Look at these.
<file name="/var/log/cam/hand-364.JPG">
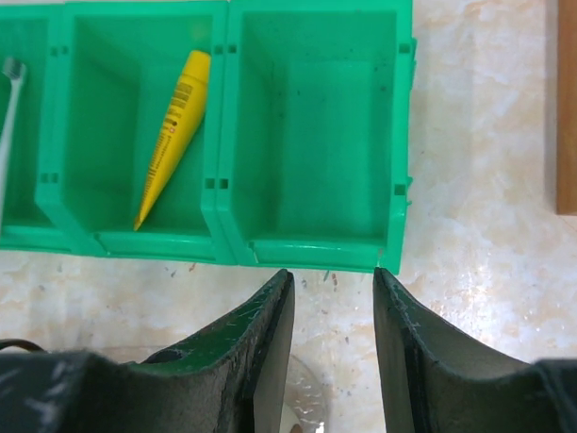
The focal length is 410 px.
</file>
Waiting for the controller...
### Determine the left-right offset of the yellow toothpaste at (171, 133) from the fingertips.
12.9 cm left

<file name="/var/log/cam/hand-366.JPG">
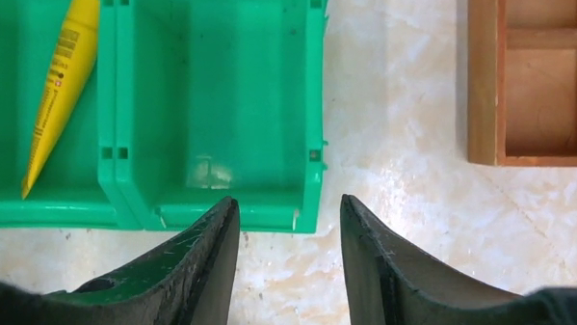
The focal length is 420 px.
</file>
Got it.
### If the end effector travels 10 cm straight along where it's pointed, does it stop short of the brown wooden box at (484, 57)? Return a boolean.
true

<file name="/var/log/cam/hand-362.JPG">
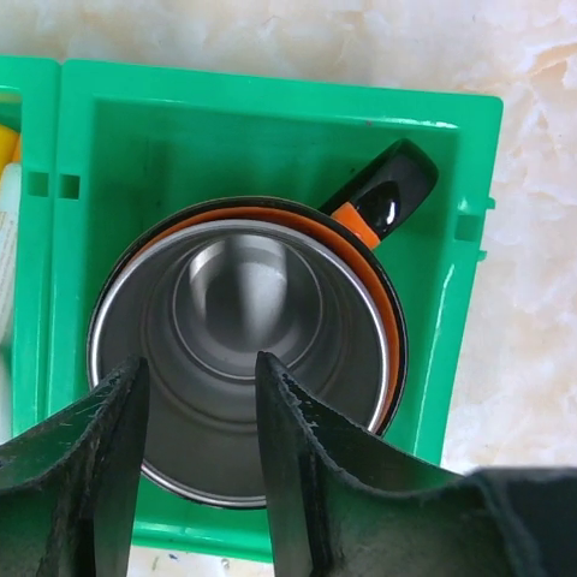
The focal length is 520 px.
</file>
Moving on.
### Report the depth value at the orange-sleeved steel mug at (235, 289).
around 16.5 cm

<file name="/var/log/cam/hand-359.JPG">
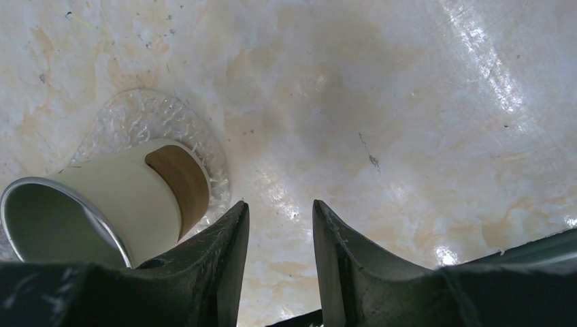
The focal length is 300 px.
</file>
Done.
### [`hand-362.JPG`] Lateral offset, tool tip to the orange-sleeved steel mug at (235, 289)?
1.1 cm right

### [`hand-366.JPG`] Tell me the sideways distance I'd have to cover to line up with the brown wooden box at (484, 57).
13.3 cm right

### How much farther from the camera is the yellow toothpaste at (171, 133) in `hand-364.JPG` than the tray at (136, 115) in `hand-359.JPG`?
11.0 cm

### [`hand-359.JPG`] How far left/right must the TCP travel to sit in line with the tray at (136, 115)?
10.2 cm left

